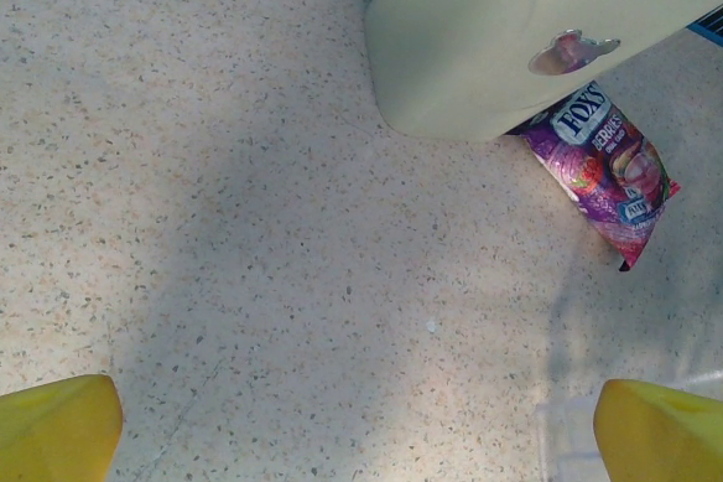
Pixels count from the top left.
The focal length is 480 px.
with the purple snack packet as reference, is the cream container near x=510, y=31 up or down in the image
=> up
Is the cream container near x=510, y=31 farther from the camera or closer to it than the purple snack packet?
=> closer
Horizontally speaking, would a leftward step take the gripper away from the purple snack packet?
=> Yes.
Can you say whether the gripper must move left to come in line with the cream container near x=510, y=31, which is not moving?
=> No.
